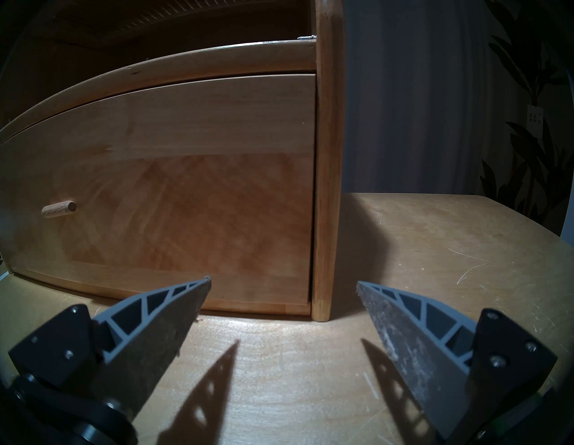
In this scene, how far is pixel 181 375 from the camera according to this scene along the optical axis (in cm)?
11.5

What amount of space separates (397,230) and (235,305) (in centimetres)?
24.1

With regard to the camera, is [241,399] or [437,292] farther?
[437,292]

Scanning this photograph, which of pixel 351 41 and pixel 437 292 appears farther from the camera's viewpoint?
pixel 351 41

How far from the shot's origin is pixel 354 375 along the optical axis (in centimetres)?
11.6

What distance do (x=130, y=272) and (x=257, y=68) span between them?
161 millimetres

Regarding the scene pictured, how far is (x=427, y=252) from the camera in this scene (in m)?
0.241

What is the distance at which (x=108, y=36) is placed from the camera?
259mm

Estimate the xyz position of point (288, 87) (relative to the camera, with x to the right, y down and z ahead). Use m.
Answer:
(0.001, -0.064, 0.099)

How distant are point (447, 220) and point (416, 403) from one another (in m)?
0.313

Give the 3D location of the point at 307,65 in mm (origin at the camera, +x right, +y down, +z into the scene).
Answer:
(10, -74, 96)

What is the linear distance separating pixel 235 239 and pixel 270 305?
5.7cm

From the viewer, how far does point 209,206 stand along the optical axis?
125 millimetres

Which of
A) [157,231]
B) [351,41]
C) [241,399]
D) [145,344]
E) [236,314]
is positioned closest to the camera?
[145,344]

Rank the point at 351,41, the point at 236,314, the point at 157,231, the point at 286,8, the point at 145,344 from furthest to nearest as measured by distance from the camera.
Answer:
1. the point at 351,41
2. the point at 286,8
3. the point at 236,314
4. the point at 157,231
5. the point at 145,344

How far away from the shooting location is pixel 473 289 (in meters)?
0.176

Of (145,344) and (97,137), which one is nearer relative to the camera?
(145,344)

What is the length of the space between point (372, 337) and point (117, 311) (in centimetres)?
14.5

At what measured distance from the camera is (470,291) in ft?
0.573

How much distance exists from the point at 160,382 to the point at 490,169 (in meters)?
1.255

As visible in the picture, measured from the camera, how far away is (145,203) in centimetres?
12.7

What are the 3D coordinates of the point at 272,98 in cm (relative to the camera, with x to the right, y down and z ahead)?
(-0.7, -5.9, 10.1)

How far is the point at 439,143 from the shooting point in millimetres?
879
